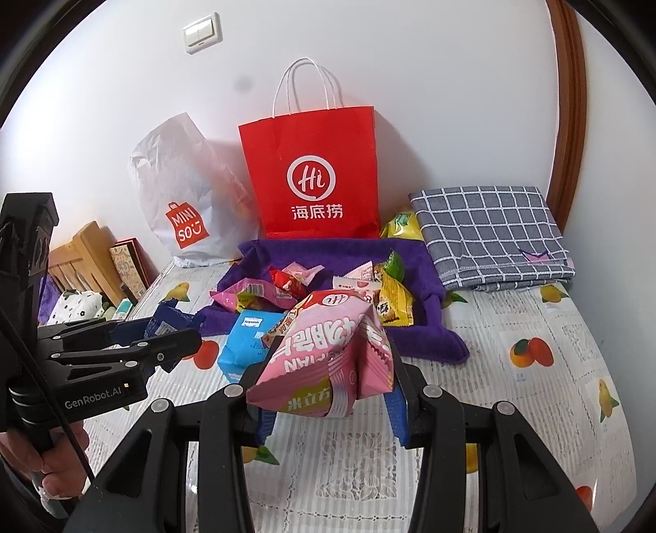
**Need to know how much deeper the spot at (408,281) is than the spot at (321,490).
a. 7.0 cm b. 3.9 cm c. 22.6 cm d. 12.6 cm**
c. 22.6 cm

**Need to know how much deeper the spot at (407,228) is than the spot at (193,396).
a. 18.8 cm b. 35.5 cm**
a. 18.8 cm

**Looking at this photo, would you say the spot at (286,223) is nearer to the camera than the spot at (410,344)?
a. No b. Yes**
a. No

